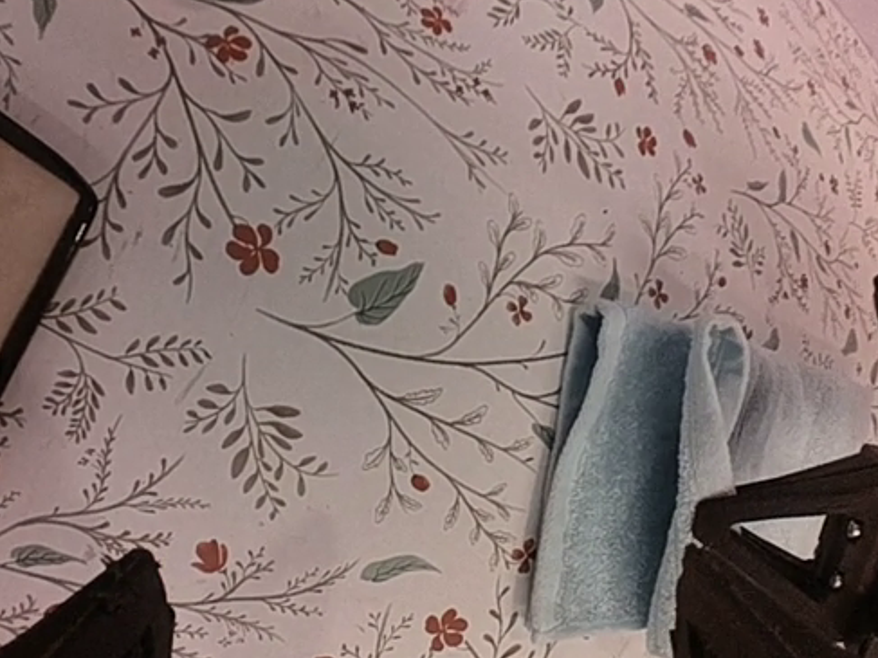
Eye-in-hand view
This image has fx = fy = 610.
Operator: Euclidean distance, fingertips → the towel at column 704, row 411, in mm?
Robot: 172 millimetres.
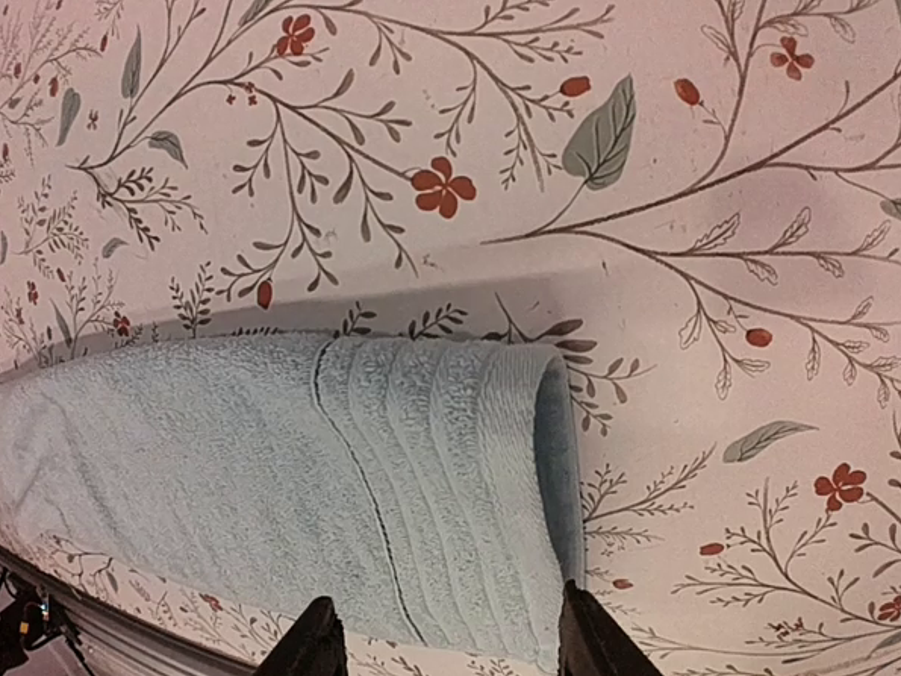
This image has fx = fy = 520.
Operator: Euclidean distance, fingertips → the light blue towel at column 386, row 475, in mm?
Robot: 80 millimetres.
